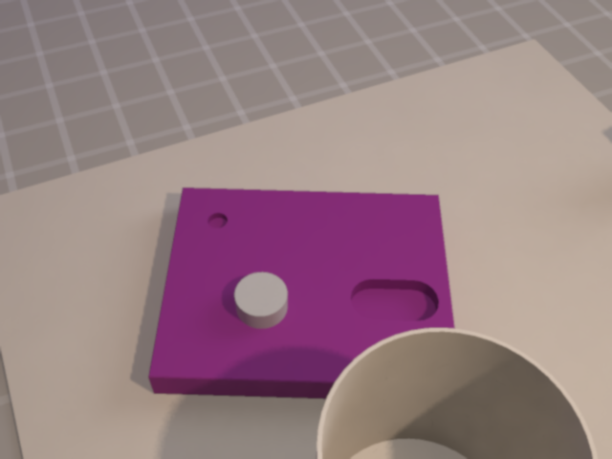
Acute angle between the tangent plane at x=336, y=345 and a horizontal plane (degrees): 0 degrees
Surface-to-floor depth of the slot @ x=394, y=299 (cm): 0.8 centimeters
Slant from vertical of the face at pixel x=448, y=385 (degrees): 0 degrees
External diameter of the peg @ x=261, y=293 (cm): 2.4 centimeters
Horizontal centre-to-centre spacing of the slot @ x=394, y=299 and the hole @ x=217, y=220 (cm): 9.8 centimeters
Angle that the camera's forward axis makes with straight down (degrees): 39 degrees
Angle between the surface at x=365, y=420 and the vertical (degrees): 0 degrees
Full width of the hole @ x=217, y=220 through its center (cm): 1.0 centimeters
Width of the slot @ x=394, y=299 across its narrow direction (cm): 2.3 centimeters
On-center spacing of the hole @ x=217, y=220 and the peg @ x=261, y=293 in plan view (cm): 5.6 centimeters
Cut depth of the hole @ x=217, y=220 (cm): 0.4 centimeters
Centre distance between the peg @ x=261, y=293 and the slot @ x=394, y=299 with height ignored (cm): 6.2 centimeters
